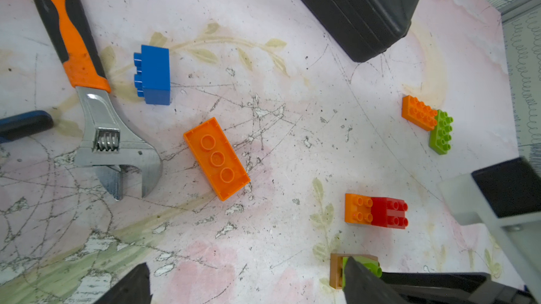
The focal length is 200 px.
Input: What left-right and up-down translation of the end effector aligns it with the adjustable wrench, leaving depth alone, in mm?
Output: 102 to the left / 29 up
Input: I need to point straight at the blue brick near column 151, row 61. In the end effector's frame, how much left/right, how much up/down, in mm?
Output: 71 to the left / 82 up
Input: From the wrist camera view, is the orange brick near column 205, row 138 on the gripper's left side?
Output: Yes
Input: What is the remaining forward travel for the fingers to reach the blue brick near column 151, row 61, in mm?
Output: 102
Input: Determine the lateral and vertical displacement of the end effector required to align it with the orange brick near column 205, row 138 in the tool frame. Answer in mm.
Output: 38 to the left / 24 up
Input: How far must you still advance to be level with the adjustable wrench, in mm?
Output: 76
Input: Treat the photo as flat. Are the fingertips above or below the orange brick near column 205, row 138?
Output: Below
